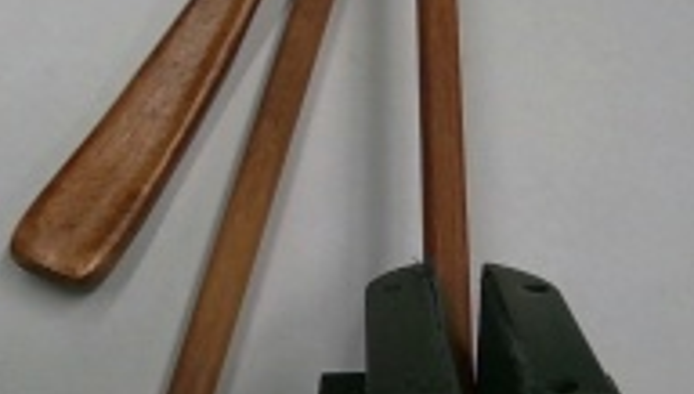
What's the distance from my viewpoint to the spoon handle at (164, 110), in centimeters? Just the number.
14.8

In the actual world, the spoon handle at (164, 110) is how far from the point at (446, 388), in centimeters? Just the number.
9.2

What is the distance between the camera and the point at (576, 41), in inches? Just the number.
7.1

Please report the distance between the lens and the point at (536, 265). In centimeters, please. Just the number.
14.7

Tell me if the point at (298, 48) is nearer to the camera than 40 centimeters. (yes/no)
yes

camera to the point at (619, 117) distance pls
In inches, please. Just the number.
6.7

